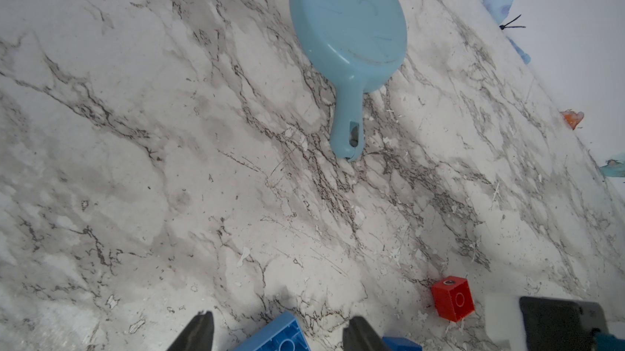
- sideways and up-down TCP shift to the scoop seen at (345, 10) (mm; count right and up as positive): [+69, +121]
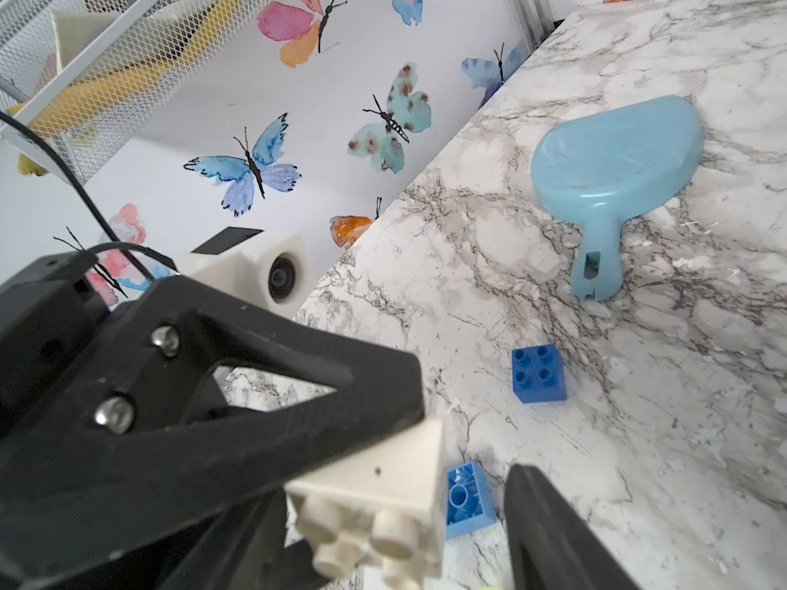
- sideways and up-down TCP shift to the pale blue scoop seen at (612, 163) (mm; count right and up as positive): [+189, +7]
